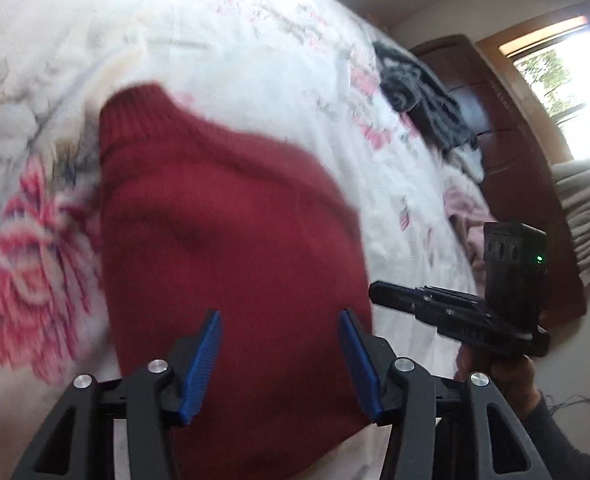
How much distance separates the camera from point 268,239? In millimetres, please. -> 166 mm
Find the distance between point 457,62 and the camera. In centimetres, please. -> 112.8 cm
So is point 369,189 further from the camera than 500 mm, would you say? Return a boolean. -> False
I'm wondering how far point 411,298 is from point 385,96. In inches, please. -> 27.3 in
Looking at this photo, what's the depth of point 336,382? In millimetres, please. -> 165 mm
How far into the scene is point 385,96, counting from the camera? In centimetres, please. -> 67.2 cm
